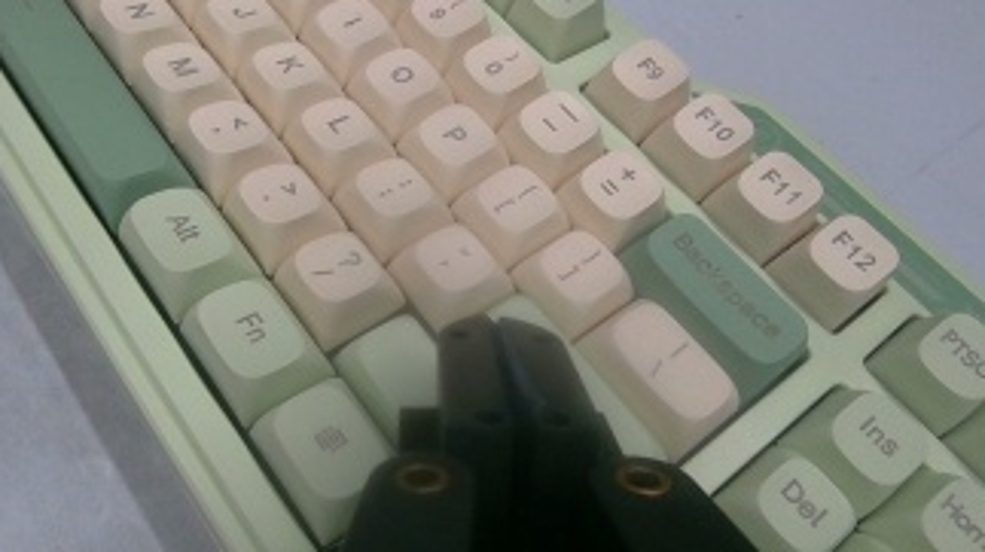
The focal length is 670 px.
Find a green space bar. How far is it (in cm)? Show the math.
Location: (117, 154)
Opposite edges: (36, 115), (112, 64)
Size in the image = sqrt((112 - 36)^2 + (115 - 64)^2) = 92 px
True size: about 1.8 cm
Depth = focal length * true size / size in the image = 670 * 1.8 / 92 = 13.1 cm
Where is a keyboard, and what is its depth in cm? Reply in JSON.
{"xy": [318, 169], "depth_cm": 12.9}
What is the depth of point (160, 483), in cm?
12.3
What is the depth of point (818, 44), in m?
0.229
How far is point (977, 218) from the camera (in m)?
0.201
